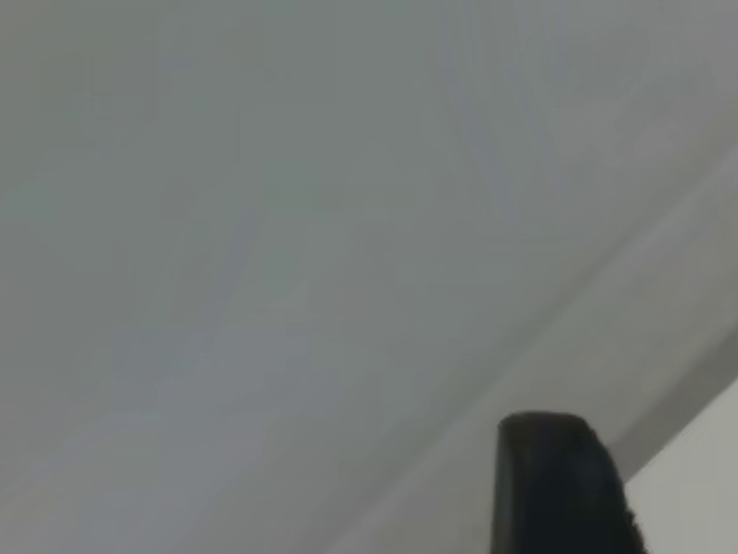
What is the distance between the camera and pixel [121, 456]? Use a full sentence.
Along the camera's viewing axis, pixel [121, 456] is 22.2 inches out.
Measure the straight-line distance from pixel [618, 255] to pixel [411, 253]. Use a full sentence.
distance from pixel [618, 255] to pixel [411, 253] is roughly 4.5 inches
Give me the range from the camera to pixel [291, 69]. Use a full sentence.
Pixel [291, 69] appears at a camera distance of 20.4 inches.
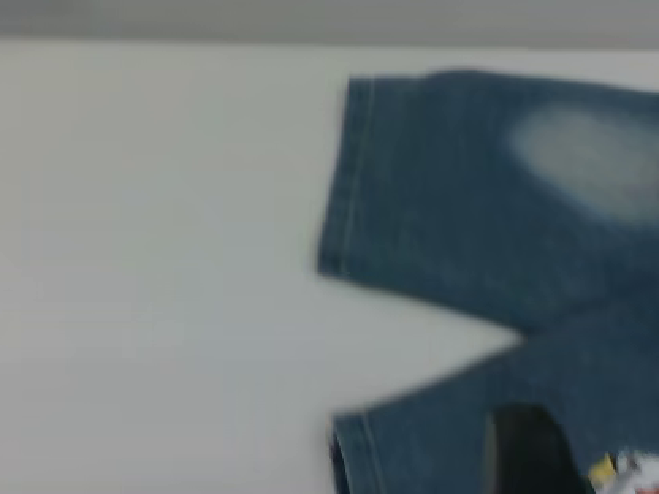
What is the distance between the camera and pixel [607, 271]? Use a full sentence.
Along the camera's viewing axis, pixel [607, 271] is 24.5 inches out.
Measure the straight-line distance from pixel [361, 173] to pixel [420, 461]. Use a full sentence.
distance from pixel [361, 173] to pixel [420, 461] is roughly 8.7 inches
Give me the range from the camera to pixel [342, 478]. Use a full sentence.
Pixel [342, 478] appears at a camera distance of 20.8 inches.
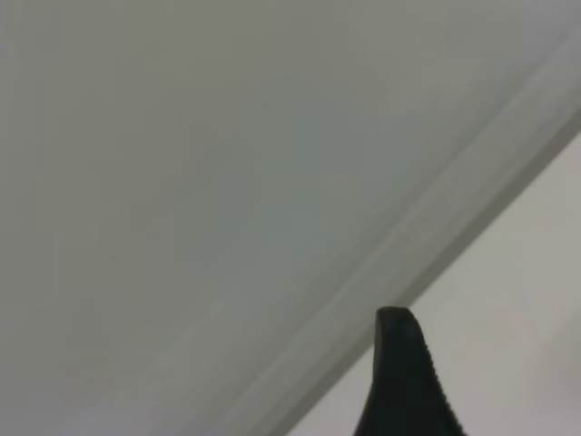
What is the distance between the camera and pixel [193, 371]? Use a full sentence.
Along the camera's viewing axis, pixel [193, 371] is 23.3 inches out.
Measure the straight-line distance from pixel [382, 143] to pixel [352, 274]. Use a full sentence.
distance from pixel [382, 143] to pixel [352, 274] is roughly 6.3 inches
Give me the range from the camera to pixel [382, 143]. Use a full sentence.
Pixel [382, 143] appears at a camera distance of 21.7 inches.
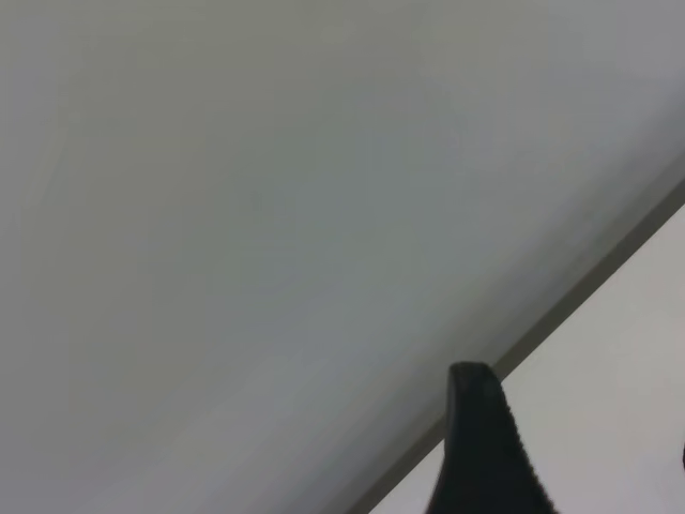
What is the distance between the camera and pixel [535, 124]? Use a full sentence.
Along the camera's viewing axis, pixel [535, 124] is 22.5 inches out.
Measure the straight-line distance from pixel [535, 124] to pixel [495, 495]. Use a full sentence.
distance from pixel [535, 124] to pixel [495, 495] is roughly 20.9 inches
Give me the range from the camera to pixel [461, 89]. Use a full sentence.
Pixel [461, 89] appears at a camera distance of 20.3 inches.
